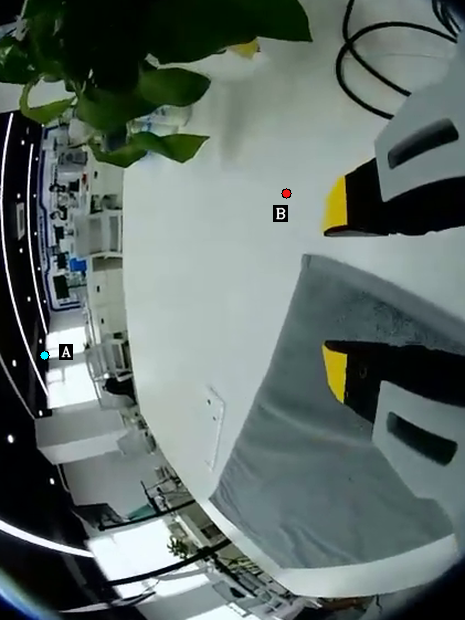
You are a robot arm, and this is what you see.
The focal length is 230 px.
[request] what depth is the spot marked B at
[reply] approx. 0.20 metres
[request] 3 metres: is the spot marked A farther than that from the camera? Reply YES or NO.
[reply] YES
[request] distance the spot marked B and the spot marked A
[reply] approx. 7.22 metres
